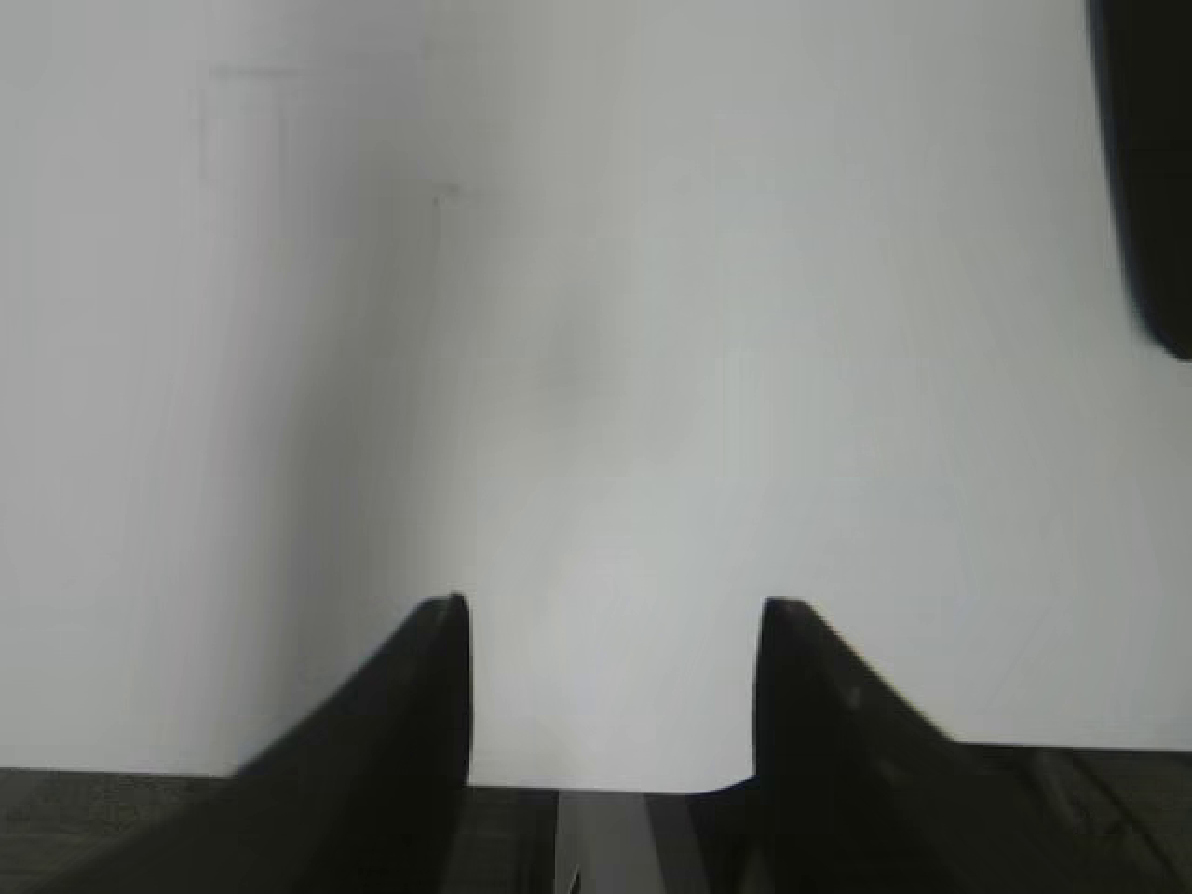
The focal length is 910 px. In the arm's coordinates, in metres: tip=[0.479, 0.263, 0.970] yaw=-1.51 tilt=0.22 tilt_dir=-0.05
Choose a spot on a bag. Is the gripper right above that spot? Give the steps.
Bag: pixel (1153, 168)
Where the gripper would land: (596, 433)
Offset right in the image ≈ 0.180 m
Offset up in the image ≈ 0.089 m
Image right, in the arm's axes = (cos(yaw), sin(yaw)) = (cos(-1.51), sin(-1.51)) = (0.061, -0.998)
Image up, in the arm's axes = (-sin(yaw), cos(yaw)) = (0.998, 0.061)
Move = offset right × image right + offset up × image up = 0.180 × (0.061, -0.998) + 0.089 × (0.998, 0.061) = (0.100, -0.174) m
New position = tip + move = (0.479, 0.263) + (0.100, -0.174) = (0.579, 0.089) m
Distance to move = √(0.100² + (-0.174)²) = 0.201 m
Lined up (within 0.02 m)? 0.201 ≥ 0.02, so no
